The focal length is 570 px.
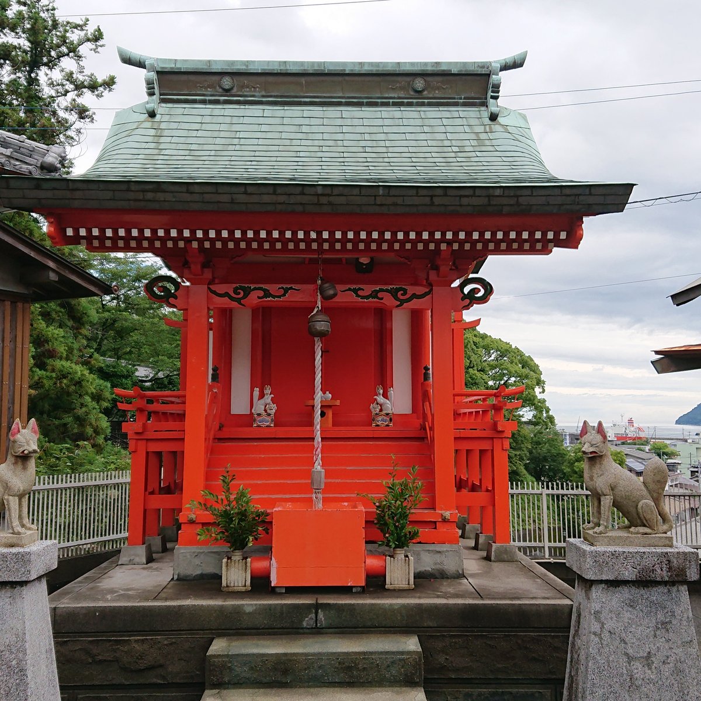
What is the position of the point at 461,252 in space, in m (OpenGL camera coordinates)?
(1.36, 1.20, -7.05)

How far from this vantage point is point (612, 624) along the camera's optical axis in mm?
3859

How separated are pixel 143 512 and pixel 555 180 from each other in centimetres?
645

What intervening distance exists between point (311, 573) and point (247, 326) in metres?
4.39

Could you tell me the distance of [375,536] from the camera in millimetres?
6719

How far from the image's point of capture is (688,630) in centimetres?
384

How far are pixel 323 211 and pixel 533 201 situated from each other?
2190mm

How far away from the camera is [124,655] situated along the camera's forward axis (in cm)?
525

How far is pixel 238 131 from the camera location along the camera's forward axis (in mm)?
7961

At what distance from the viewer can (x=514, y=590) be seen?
5.89 metres

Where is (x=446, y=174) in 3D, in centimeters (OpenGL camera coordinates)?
(114, 210, -687)

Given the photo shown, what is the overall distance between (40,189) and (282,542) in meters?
4.37

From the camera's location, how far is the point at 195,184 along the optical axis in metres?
5.89

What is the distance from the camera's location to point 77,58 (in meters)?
16.9

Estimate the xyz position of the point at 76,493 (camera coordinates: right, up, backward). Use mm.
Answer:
(-4152, -2171, -8680)

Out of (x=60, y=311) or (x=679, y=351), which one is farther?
(x=60, y=311)

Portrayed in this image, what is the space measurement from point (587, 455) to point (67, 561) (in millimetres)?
7635

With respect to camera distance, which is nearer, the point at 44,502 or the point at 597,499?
the point at 597,499

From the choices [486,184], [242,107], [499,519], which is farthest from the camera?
[242,107]

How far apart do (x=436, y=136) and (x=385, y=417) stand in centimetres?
407

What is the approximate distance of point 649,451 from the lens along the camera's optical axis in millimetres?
29406

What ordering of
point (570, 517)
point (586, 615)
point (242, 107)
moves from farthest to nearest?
point (570, 517)
point (242, 107)
point (586, 615)
